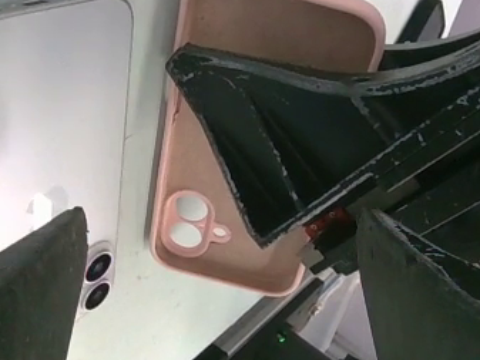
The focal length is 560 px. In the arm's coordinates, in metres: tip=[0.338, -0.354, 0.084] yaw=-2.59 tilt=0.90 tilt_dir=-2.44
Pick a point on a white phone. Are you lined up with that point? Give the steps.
White phone: pixel (20, 81)
Going straight down, the gripper lands at: (52, 118)
Offset right in the picture ≈ -0.007 m
Offset up in the picture ≈ 0.019 m
Picture right, in the arm's axes = (cos(yaw), sin(yaw)) = (cos(-2.59), sin(-2.59)) = (-0.852, -0.524)
Picture up, in the arm's axes = (-sin(yaw), cos(yaw)) = (0.524, -0.852)
Move = offset right · picture right + offset up · picture up = -0.007 · (-0.852, -0.524) + 0.019 · (0.524, -0.852) = (0.016, -0.013) m
New position = tip + move = (0.338, -0.354) + (0.016, -0.013) = (0.354, -0.367) m
Length of the move = √(0.016² + (-0.013)²) = 0.021 m
Lined up (within 0.02 m)? 0.021 ≥ 0.02, so no
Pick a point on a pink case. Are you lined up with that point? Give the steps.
Pink case: pixel (242, 10)
Going straight down, the gripper lands at: (52, 118)
Offset right in the picture ≈ 0.073 m
Offset up in the picture ≈ 0.015 m
Picture right, in the arm's axes = (cos(yaw), sin(yaw)) = (cos(-2.59), sin(-2.59)) = (-0.852, -0.524)
Picture up, in the arm's axes = (-sin(yaw), cos(yaw)) = (0.524, -0.852)
Move = offset right · picture right + offset up · picture up = 0.073 · (-0.852, -0.524) + 0.015 · (0.524, -0.852) = (-0.054, -0.051) m
New position = tip + move = (0.338, -0.354) + (-0.054, -0.051) = (0.284, -0.405) m
Length of the move = √((-0.054)² + (-0.051)²) = 0.074 m
Lined up (within 0.02 m)? 0.074 ≥ 0.02, so no
